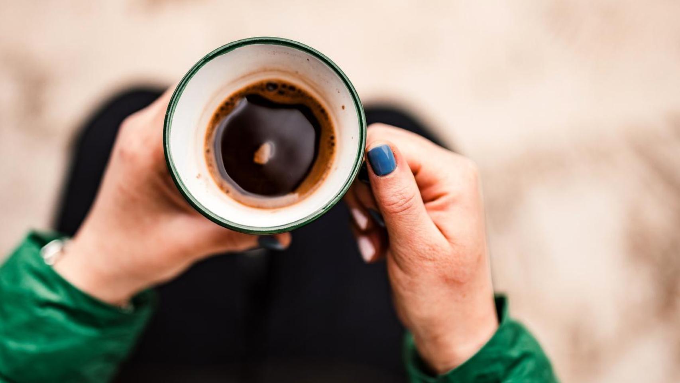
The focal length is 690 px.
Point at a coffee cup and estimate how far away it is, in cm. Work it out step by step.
Pixel: (258, 157)
Endpoints: (167, 162), (362, 108)
Size in pixels = √((362 - 167)² + (162 - 108)²) = 202 px
Physical size ≈ 8.5 cm
Depth = focal length · physical size / size in pixels = 690 · 8.5 / 202 = 29.0 cm
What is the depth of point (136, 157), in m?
0.304
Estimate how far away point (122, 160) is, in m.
0.310
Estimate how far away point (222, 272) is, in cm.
42.4
